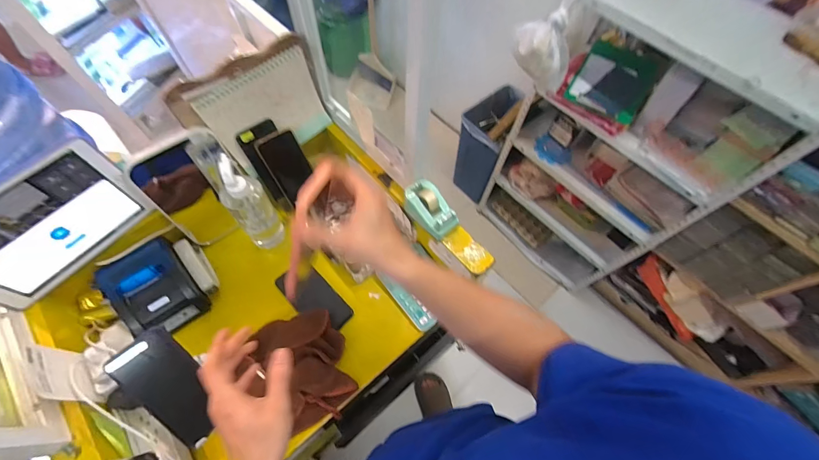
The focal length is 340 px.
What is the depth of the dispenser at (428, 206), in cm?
60.3
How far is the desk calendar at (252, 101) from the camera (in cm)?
62.0
